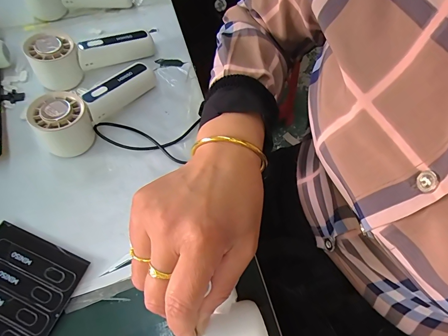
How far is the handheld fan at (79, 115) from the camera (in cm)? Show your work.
Endpoints: (28, 123), (156, 79)
Actual span: about 16.2 cm
Apparent span = sqrt((156 - 28)^2 + (123 - 79)^2) = 135 px
Focal length: about 300 px
Depth = focal length * actual span / apparent span = 300 * 16.2 / 135 = 36.0 cm
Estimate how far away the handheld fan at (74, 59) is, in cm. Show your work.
Endpoints: (23, 52), (155, 51)
Actual span: about 17.5 cm
Apparent span = sqrt((155 - 23)^2 + (52 - 51)^2) = 132 px
Depth = focal length * actual span / apparent span = 300 * 17.5 / 132 = 39.8 cm
